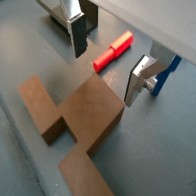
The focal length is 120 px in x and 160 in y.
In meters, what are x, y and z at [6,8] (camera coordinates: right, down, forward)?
(-0.244, -0.183, 0.324)

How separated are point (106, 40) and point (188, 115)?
0.19 metres

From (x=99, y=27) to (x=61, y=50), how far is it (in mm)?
105

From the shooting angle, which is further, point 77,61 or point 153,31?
point 77,61

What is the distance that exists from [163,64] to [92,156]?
0.392ft

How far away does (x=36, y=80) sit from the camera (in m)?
0.18

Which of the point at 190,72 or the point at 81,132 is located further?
the point at 190,72

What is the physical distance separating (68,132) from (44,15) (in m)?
0.26

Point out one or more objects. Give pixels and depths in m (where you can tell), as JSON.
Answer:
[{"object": "red peg", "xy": [113, 50], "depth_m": 0.229}, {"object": "blue peg", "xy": [161, 73]}]

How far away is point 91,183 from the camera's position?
0.12m

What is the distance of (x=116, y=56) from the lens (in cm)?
23.2

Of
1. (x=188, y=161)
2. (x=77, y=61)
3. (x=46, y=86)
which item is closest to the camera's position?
(x=188, y=161)

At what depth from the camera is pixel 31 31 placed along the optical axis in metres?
0.28

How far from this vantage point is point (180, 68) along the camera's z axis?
0.768ft

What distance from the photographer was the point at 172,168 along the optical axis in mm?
155

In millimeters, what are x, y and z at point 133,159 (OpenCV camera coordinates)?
(51, 62, 160)

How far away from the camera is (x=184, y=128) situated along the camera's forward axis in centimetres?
17.9

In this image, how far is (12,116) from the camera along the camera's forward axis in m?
0.19
